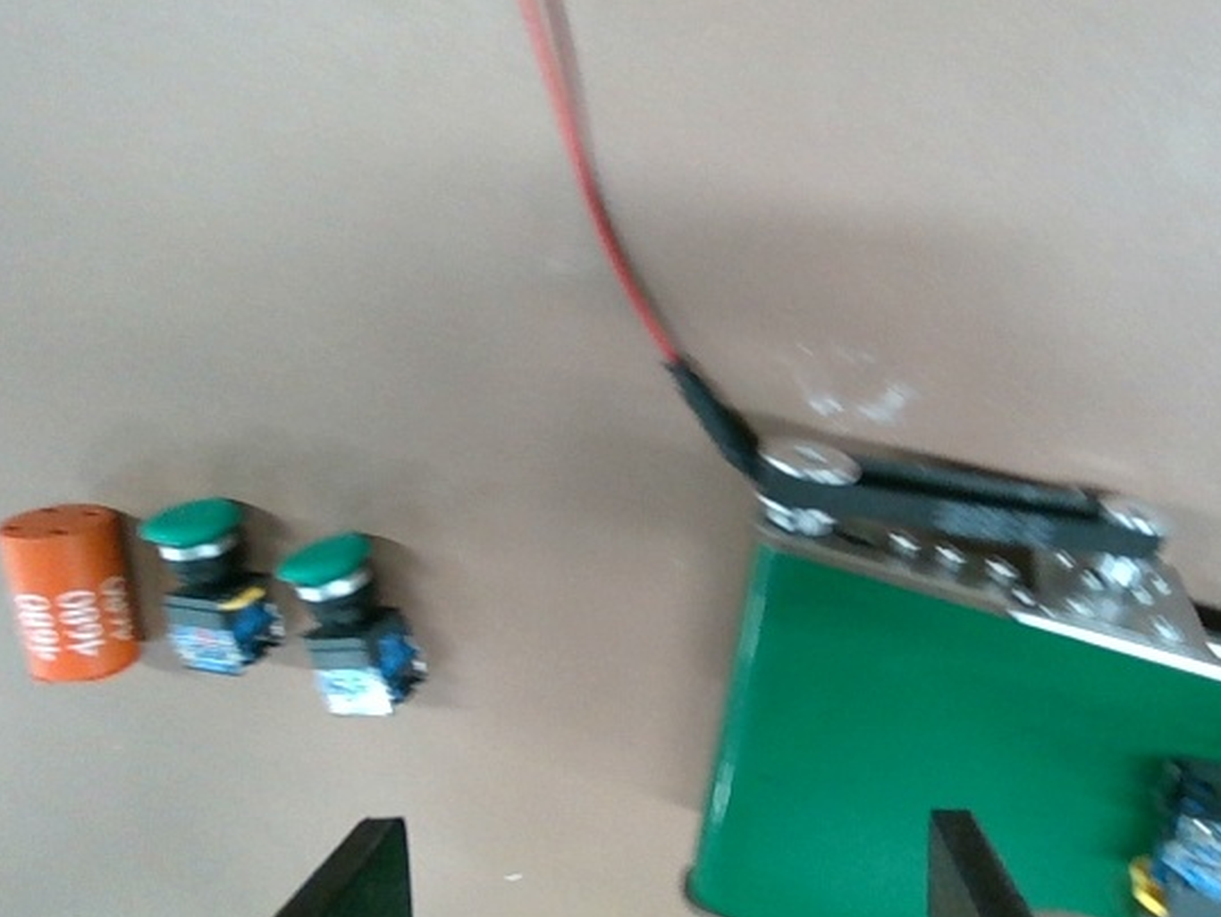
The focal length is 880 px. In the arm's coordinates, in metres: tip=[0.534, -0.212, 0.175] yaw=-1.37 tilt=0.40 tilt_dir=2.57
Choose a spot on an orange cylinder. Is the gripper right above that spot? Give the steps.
Orange cylinder: pixel (64, 557)
Going straight down, the gripper lands at: (800, 572)
Offset right in the image ≈ -0.358 m
Offset up in the image ≈ -0.050 m
Image right, in the arm's axes = (cos(yaw), sin(yaw)) = (cos(-1.37), sin(-1.37)) = (0.199, -0.980)
Image up, in the arm's axes = (-sin(yaw), cos(yaw)) = (0.980, 0.199)
Move = offset right · image right + offset up · image up = -0.358 · (0.199, -0.980) + (-0.050) · (0.980, 0.199) = (-0.120, 0.341) m
Goal = tip + move = (0.534, -0.212) + (-0.120, 0.341) = (0.414, 0.129) m
Length of the move = √((-0.120)² + 0.341²) = 0.361 m
Lined up (within 0.02 m)? 0.361 ≥ 0.02, so no
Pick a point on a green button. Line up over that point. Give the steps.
Green button: pixel (200, 523)
Going straight down, the gripper lands at: (800, 572)
Offset right in the image ≈ -0.284 m
Offset up in the image ≈ -0.030 m, ignoring height (the point only appears above the landing spot because of the viewpoint)
Image right, in the arm's axes = (cos(yaw), sin(yaw)) = (cos(-1.37), sin(-1.37)) = (0.199, -0.980)
Image up, in the arm's axes = (-sin(yaw), cos(yaw)) = (0.980, 0.199)
Move = offset right · image right + offset up · image up = -0.284 · (0.199, -0.980) + (-0.030) · (0.980, 0.199) = (-0.086, 0.272) m
Goal = tip + move = (0.534, -0.212) + (-0.086, 0.272) = (0.448, 0.060) m
Length of the move = √((-0.086)² + 0.272²) = 0.285 m
Lined up to begin with (within 0.02 m)? 0.285 ≥ 0.02, so no
